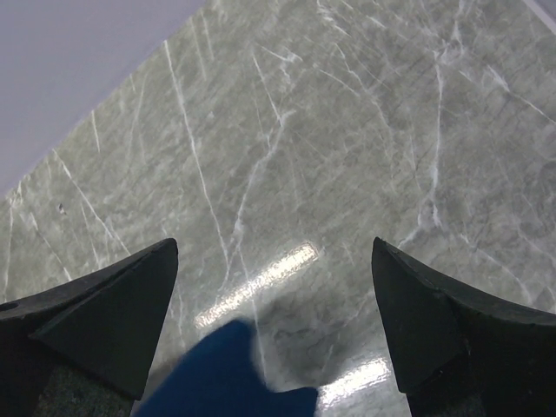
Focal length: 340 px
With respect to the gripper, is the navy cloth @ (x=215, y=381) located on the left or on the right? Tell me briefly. Should be left.
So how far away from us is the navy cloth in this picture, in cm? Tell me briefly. Roughly 40.7cm from the viewpoint.
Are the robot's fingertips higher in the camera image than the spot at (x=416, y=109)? No.
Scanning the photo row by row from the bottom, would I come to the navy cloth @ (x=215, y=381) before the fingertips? Yes.
